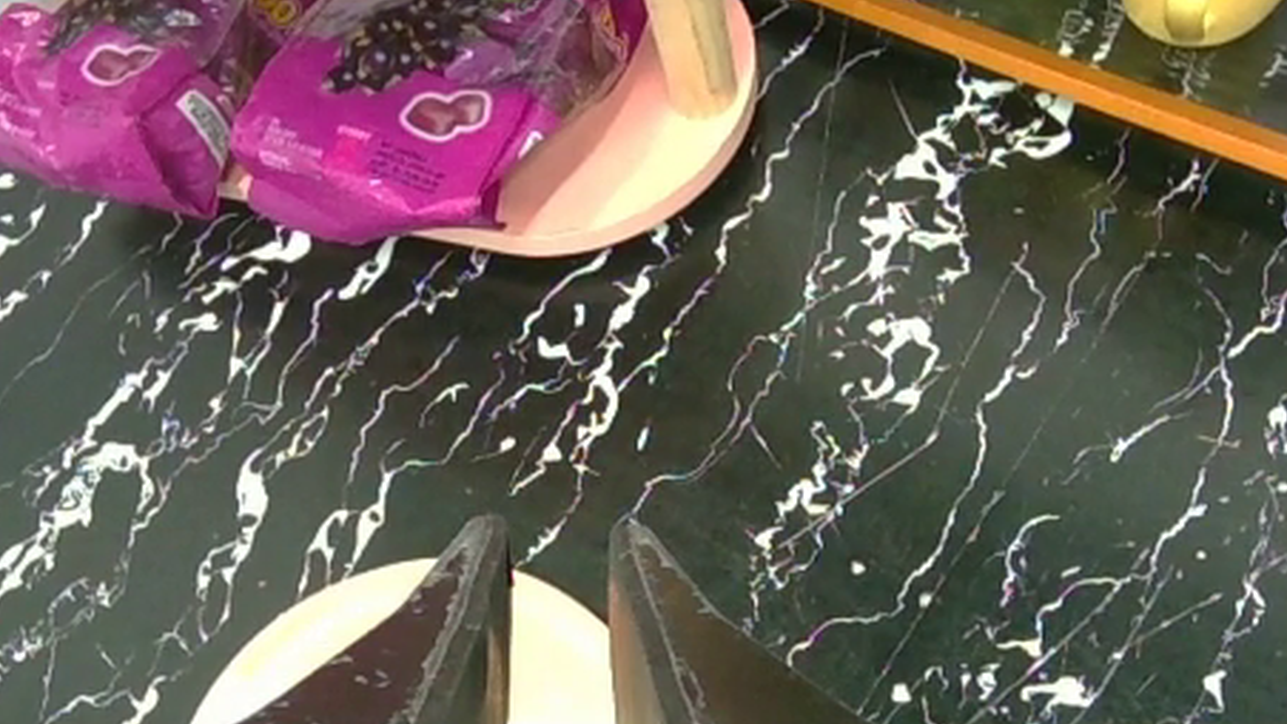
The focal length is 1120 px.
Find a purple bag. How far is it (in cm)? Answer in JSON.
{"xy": [388, 121], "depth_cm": 46.5}
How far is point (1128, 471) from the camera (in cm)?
41.2
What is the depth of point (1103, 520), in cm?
40.7
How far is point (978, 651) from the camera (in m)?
0.399
